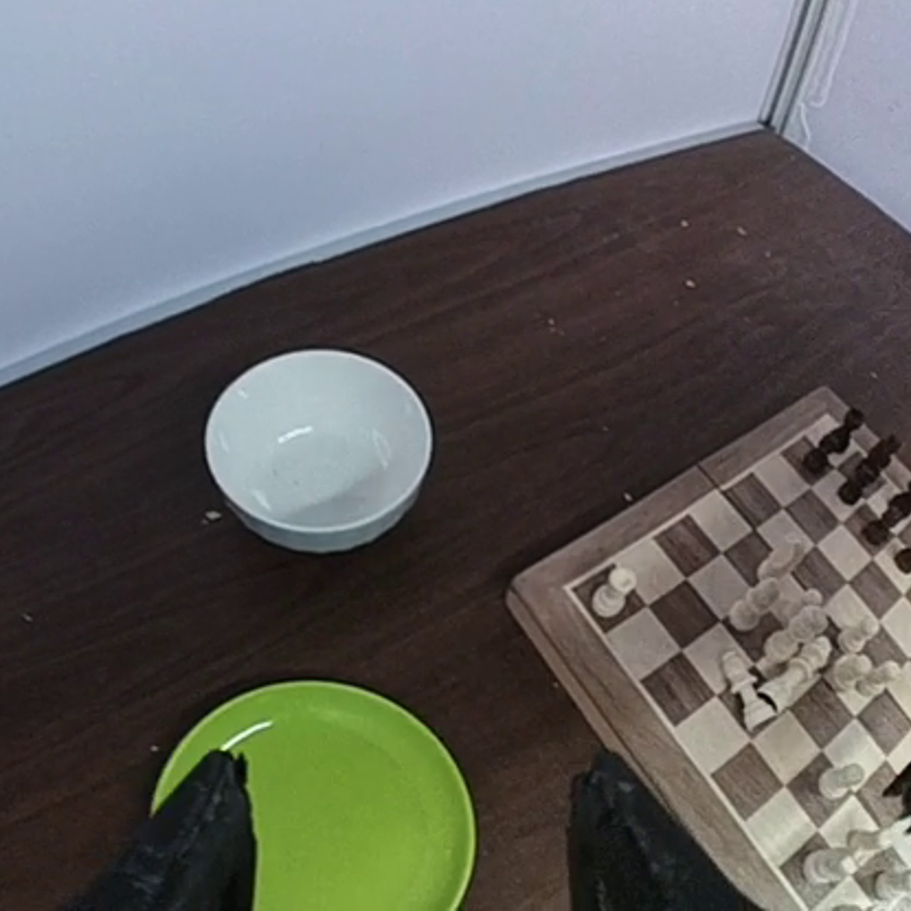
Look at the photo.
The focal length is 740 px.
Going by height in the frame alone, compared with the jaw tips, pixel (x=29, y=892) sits lower.
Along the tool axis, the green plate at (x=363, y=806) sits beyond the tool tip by 0.147 m.
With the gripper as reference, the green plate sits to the left.
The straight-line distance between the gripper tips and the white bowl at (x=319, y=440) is 0.343 m.
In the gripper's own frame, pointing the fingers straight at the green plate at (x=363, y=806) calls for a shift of 0.022 m left and 0.218 m down.
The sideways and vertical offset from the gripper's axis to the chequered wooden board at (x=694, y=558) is 0.158 m right and 0.150 m down.
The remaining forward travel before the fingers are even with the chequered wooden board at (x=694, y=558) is 0.255 m.
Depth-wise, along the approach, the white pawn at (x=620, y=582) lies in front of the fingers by 0.218 m.
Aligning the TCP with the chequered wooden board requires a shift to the right.
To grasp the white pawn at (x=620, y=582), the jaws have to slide right.
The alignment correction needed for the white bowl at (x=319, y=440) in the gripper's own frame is 0.054 m left and 0.109 m down.
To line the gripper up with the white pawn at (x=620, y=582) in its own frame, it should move 0.102 m right and 0.135 m down.
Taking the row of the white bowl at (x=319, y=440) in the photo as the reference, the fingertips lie below it.
